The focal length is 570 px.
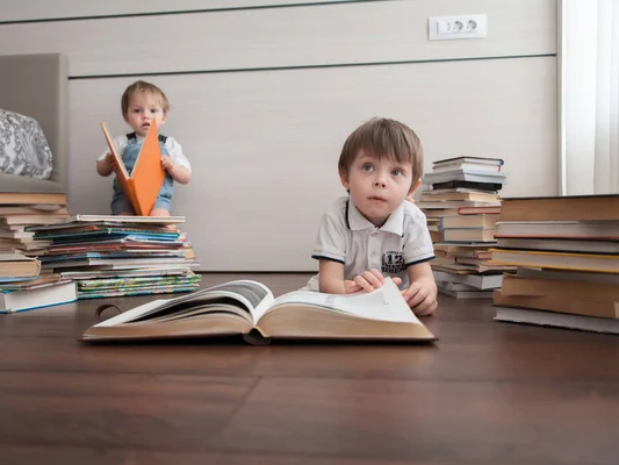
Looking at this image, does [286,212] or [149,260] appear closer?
[149,260]

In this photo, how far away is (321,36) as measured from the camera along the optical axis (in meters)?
2.48

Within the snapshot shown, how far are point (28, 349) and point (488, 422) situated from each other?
0.70 m

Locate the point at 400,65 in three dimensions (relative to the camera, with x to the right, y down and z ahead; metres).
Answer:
(0.39, -0.72, 2.44)

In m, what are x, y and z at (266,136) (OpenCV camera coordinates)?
(-0.19, -0.43, 2.53)

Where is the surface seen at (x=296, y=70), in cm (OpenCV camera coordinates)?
(-6, -71, 250)

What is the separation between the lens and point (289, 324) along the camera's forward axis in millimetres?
855

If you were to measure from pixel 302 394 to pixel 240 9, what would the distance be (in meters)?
2.26

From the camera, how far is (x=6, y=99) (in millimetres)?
2543

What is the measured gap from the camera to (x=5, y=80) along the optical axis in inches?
100

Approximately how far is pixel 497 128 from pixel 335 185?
0.72 meters

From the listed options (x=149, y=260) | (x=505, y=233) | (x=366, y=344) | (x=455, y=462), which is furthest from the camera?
(x=149, y=260)

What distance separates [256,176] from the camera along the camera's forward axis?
2.54 metres

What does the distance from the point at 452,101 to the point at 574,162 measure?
551 mm

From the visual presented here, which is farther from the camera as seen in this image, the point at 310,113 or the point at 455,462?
the point at 310,113

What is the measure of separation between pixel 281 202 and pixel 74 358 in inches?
69.7

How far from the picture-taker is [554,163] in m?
2.37

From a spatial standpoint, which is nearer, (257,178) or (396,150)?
(396,150)

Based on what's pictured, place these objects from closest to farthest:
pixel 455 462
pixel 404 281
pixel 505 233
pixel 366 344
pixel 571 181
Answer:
pixel 455 462 < pixel 366 344 < pixel 505 233 < pixel 404 281 < pixel 571 181

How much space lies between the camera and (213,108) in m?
2.55

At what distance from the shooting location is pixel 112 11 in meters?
2.60

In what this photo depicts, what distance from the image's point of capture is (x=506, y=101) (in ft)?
7.85

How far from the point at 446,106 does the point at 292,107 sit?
67 centimetres
